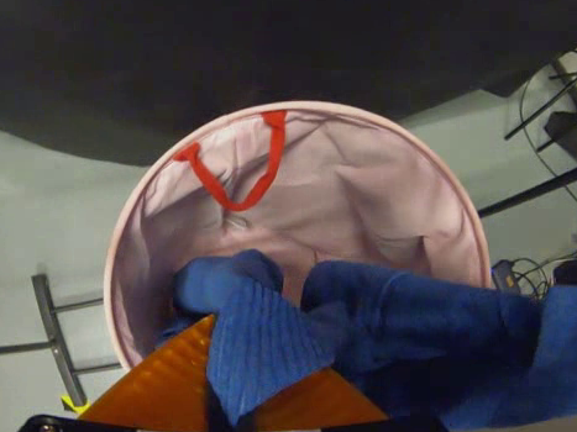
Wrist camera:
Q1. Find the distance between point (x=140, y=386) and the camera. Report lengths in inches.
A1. Maybe 4.0 in.

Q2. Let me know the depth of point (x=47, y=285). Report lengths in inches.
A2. The camera is 26.3 in from point (x=47, y=285).

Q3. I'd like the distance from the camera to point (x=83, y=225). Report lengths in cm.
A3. The depth is 72.3 cm.

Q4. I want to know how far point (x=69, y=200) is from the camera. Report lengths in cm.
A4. It's about 72.9 cm away.

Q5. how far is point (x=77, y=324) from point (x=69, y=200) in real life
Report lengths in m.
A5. About 0.291 m, straight-line.

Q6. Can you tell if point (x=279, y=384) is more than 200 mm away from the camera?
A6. no

